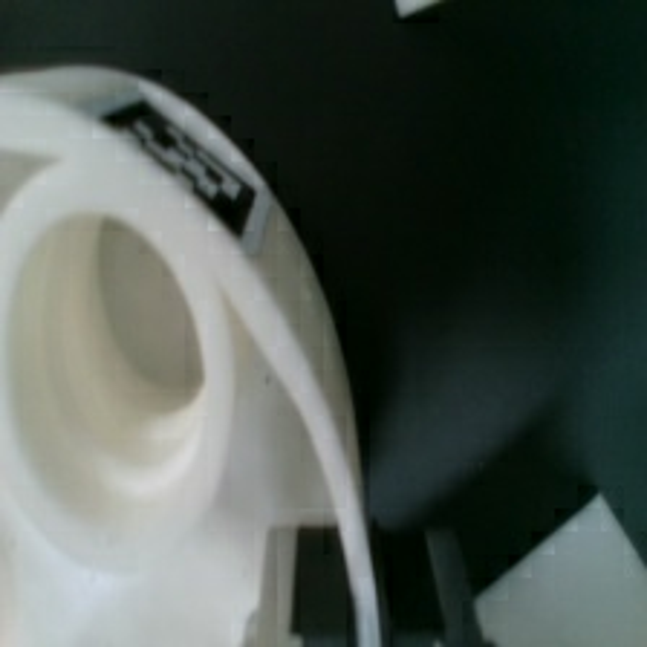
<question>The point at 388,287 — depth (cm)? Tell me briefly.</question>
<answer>From the viewpoint of this photo, the point at 388,287 is 9.2 cm away.</answer>
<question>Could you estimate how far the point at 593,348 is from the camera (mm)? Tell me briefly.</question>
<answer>The z-distance from the camera to the point at 593,348 is 97 mm.</answer>
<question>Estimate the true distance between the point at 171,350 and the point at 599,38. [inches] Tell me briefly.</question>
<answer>The Euclidean distance from the point at 171,350 to the point at 599,38 measures 3.3 in.</answer>
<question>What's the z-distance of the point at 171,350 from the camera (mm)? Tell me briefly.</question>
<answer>From the lens, the point at 171,350 is about 78 mm away.</answer>
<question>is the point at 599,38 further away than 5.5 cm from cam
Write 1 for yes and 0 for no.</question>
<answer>1</answer>
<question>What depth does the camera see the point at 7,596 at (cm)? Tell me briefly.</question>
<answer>The range from the camera to the point at 7,596 is 8.5 cm.</answer>
